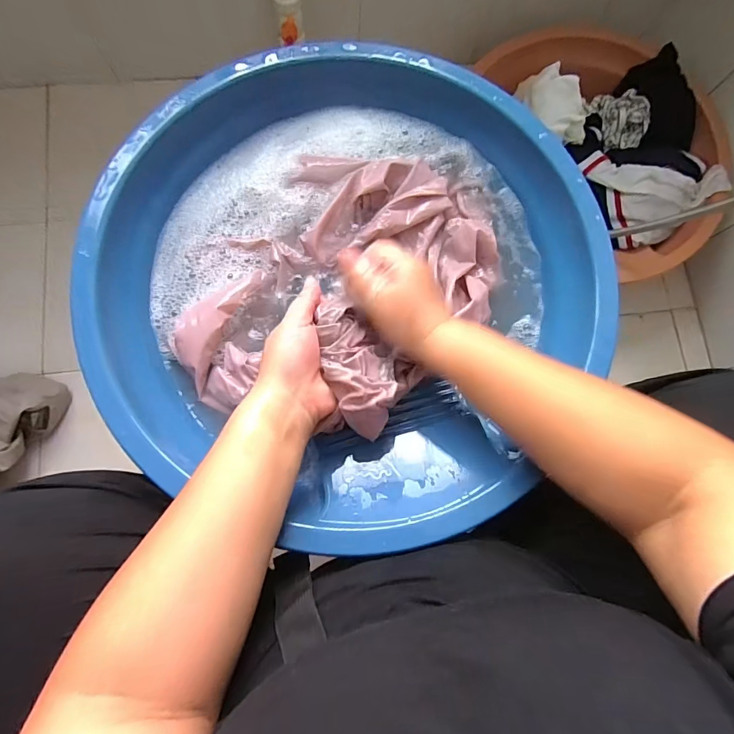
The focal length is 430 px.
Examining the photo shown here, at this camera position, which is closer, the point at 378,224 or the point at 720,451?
the point at 720,451

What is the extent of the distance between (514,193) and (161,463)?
449 mm

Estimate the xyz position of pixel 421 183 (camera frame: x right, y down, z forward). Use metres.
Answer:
(0.062, -0.206, 0.478)

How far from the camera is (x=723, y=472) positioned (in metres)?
0.246

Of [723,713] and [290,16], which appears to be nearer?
[723,713]

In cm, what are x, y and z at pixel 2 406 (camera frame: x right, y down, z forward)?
(-58.9, 6.3, 69.0)

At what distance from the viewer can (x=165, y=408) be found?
39.8 centimetres

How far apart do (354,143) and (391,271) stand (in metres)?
0.214

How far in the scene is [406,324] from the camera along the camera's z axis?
13.54 inches

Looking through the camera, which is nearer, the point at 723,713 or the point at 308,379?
the point at 723,713

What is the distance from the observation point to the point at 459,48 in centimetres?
94.1

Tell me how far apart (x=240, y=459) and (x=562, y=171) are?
408mm

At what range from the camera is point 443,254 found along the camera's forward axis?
48.0 cm

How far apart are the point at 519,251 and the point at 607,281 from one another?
104 millimetres

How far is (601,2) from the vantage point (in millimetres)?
851

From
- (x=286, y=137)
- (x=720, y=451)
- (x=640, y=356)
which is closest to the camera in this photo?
(x=720, y=451)

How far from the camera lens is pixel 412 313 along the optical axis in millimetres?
344

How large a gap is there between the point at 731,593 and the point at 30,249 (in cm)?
116.1

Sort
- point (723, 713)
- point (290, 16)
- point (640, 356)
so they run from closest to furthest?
point (723, 713)
point (290, 16)
point (640, 356)

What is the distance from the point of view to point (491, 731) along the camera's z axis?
0.171m

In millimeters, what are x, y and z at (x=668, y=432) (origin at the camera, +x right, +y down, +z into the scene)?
(191, 42, 270)

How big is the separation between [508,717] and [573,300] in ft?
1.182

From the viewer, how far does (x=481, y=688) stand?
0.611ft
